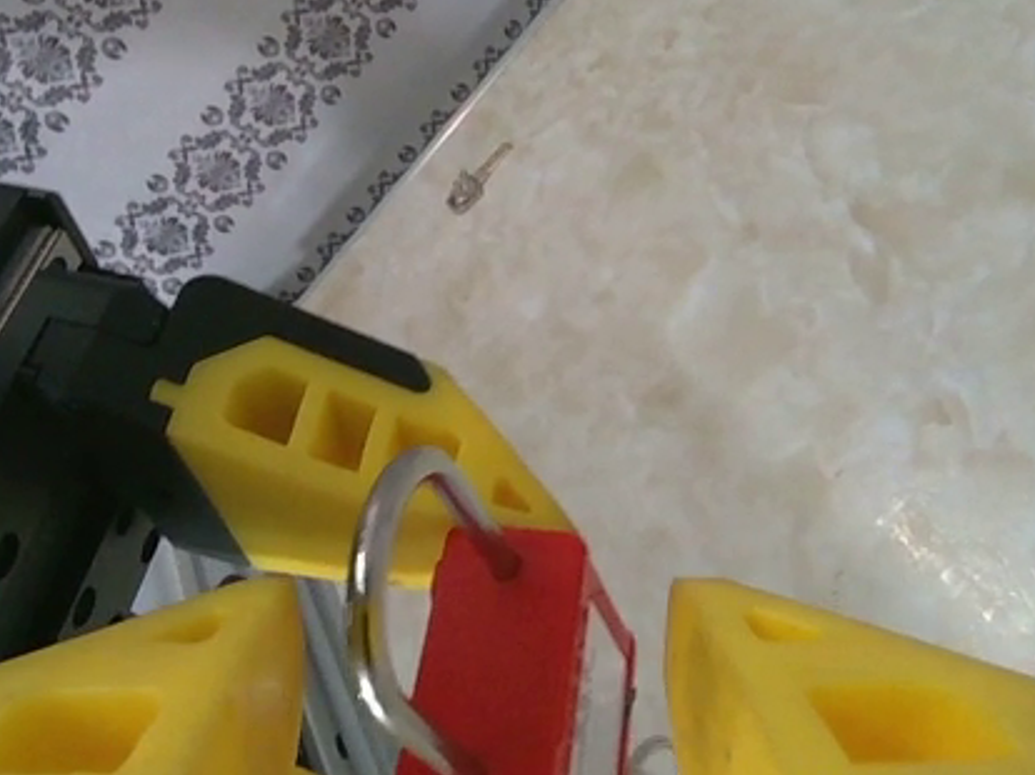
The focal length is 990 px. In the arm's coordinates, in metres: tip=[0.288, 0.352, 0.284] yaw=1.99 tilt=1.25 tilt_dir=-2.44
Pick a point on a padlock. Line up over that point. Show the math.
Padlock: at (513, 726)
Going straight down, the gripper lands: below the image
Error right in the image ~ -0.021 m
Error up in the image ~ 0.000 m
Image right, in the arm's axes = (cos(yaw), sin(yaw)) = (cos(1.99), sin(1.99)) = (-0.407, 0.913)
Image up, in the arm's axes = (-sin(yaw), cos(yaw)) = (-0.913, -0.407)
Move = error right * image right + error up * image up = -0.021 * (-0.407, 0.913) + 0.000 * (-0.913, -0.407) = (0.009, -0.019) m
Goal = tip + move = (0.288, 0.352) + (0.009, -0.019) = (0.297, 0.333) m
Distance to move = sqrt(0.009**2 + (-0.019)**2) = 0.021 m
Already lined up (within 0.02 m)? 0.021 >= 0.02, so no
